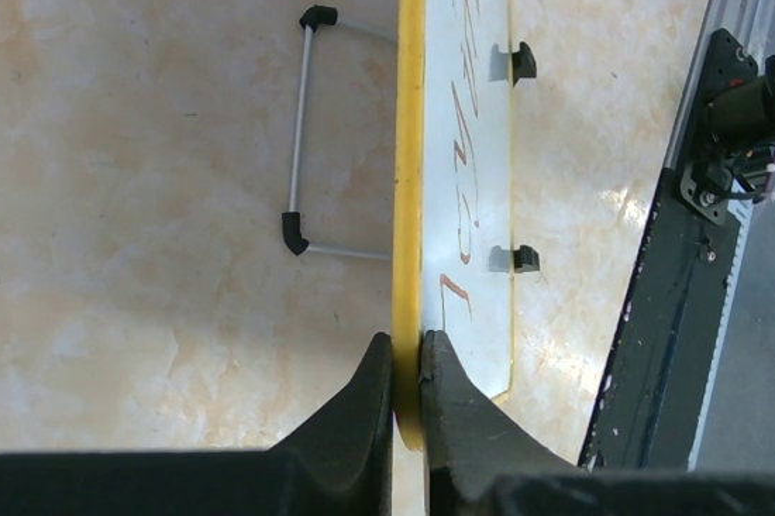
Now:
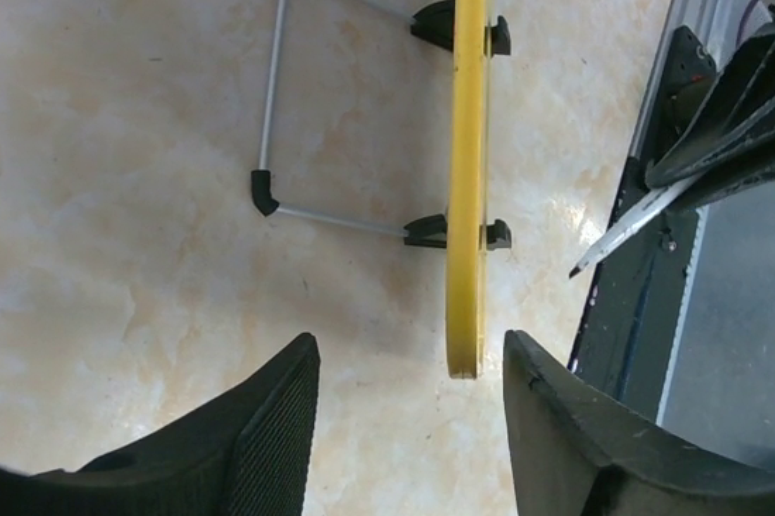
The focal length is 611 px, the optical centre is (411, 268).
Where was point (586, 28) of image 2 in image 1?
[616, 42]
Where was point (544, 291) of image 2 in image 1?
[576, 309]
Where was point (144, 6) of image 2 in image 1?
[178, 66]
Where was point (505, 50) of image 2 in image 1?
[530, 72]
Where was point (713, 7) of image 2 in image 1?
[755, 5]
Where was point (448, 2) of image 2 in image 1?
hidden
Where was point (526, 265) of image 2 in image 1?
[556, 285]
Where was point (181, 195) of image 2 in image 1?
[217, 240]
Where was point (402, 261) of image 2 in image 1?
hidden
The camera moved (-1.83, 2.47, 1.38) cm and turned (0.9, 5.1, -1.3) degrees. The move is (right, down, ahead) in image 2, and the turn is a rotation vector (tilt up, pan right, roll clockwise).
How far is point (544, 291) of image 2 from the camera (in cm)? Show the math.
Same point in image 1: (576, 309)
Lens distortion: small
Corrected for the turn = (576, 309) rotated by (-0.9, -5.1, 1.3) degrees = (518, 321)
Parallax in y = 321 - 291 = 30 px
Pixels from centre = 321 - 268 = 53 px
Depth = (focal length * move down - pixels from centre * move ahead) / parallax = (611 * 2.47 - 53 * 1.38) / 30 = (1509.17 - 73.14) / 30 = 1436.03 / 30 = 47.9 cm
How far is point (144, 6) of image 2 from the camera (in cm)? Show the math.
Same point in image 1: (178, 66)
Lens distortion: small
Corrected for the turn = (178, 66) rotated by (-0.9, -5.1, 1.3) degrees = (120, 63)
Parallax in y = 63 - 6 = 57 px
Pixels from centre = 63 - 268 = -205 px
Depth = (focal length * move down - pixels from centre * move ahead) / parallax = (611 * 2.47 - (-205) * 1.38) / 57 = (1509.17 - (-282.9)) / 57 = 1792.07 / 57 = 31.4 cm
